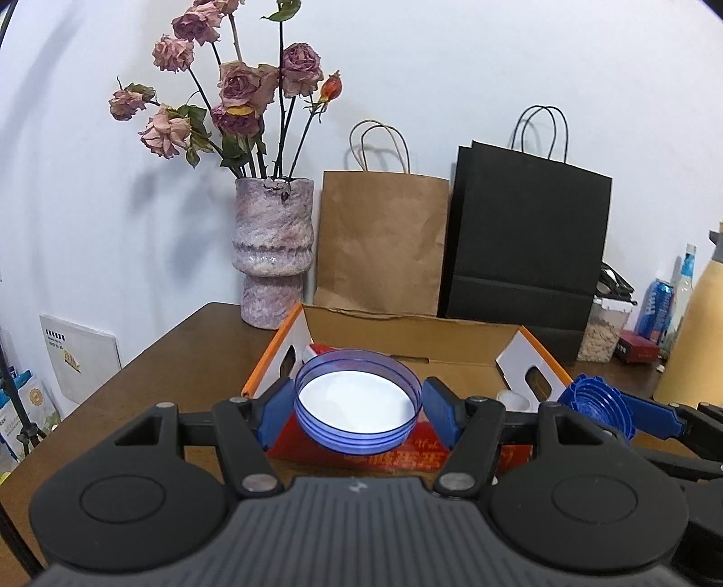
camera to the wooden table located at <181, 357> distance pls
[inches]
16.4 in, roughly.
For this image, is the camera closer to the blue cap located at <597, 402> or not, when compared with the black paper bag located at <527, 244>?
Yes.
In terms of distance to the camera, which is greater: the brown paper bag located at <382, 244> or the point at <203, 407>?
Farther: the brown paper bag located at <382, 244>
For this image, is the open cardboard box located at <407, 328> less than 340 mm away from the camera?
No.
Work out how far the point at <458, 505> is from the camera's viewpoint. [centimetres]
Around 5.2 cm.
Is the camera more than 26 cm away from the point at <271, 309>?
Yes.
